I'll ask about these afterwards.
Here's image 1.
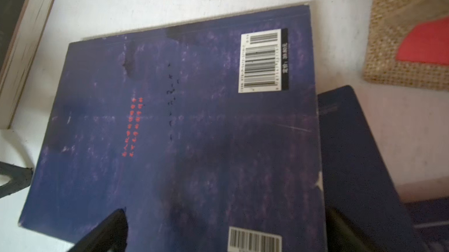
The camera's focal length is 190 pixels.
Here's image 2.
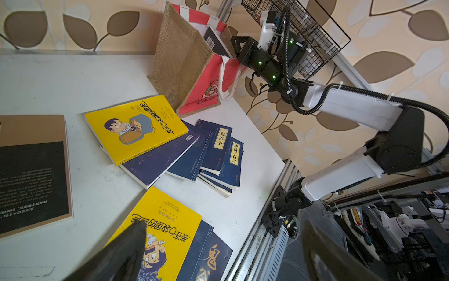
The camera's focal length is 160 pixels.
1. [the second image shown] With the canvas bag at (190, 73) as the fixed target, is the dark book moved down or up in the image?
Up
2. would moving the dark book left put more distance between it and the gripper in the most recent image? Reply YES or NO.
YES
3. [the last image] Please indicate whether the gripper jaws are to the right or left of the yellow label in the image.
Right
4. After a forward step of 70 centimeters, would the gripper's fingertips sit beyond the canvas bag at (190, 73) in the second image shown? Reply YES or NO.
YES
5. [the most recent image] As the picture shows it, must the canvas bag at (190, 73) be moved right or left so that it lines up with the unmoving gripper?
Right
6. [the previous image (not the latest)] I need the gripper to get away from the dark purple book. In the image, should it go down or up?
Down
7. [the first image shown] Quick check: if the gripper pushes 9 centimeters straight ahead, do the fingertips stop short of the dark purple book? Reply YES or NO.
NO
